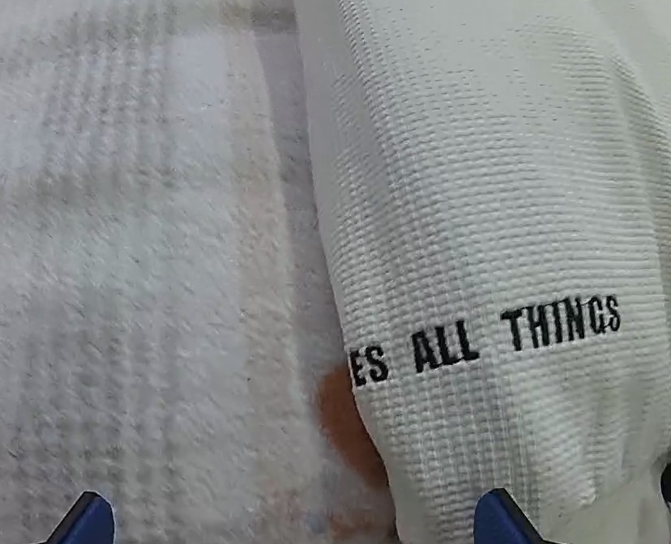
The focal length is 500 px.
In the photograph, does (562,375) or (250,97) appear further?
(250,97)

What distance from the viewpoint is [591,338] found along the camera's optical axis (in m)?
0.11

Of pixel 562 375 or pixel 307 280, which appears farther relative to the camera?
pixel 307 280

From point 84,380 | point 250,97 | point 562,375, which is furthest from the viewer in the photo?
point 250,97

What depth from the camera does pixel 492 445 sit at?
109 mm

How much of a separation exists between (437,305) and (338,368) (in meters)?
0.05

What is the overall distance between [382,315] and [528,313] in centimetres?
3.6

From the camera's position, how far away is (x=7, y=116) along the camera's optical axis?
0.16m

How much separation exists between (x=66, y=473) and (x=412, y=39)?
0.17 m

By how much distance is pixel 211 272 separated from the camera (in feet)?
0.51

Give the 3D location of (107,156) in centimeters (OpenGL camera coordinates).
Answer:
(-7.8, 4.3, -15.9)

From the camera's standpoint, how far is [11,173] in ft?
0.49

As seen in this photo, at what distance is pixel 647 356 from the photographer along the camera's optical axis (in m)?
0.12

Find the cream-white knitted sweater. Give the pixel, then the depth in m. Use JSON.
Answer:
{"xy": [527, 197], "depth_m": 0.122}

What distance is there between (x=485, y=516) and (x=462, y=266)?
5.9 cm

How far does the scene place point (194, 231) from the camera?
15.7 cm

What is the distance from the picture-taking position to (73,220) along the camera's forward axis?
0.15 m

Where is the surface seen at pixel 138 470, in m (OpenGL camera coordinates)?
(-0.058, -0.057, -0.129)

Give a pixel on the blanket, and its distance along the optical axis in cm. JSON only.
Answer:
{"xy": [9, 244], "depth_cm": 14.1}
